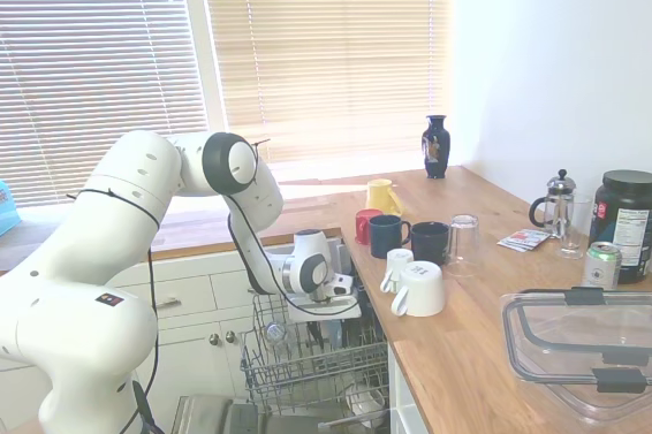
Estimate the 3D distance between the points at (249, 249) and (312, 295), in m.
0.227
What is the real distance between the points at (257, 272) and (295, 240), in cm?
12.2
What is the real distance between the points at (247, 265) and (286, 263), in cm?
9.0
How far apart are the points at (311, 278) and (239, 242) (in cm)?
18.1
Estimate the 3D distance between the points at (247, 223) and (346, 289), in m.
0.339
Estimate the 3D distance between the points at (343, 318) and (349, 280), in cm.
10.8
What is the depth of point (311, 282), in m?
1.046
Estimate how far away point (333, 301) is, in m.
1.189
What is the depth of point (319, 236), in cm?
112.1
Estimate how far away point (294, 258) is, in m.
1.059
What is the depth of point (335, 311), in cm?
119.7
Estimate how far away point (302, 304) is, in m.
1.206
